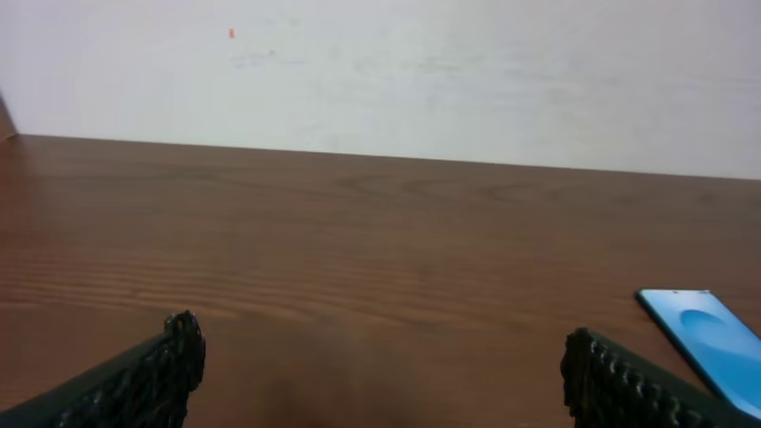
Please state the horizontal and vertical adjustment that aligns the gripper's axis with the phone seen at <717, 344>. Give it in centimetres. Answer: 27.5 cm right; 16.2 cm down
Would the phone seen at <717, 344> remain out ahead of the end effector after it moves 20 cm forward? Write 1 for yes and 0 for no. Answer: 0
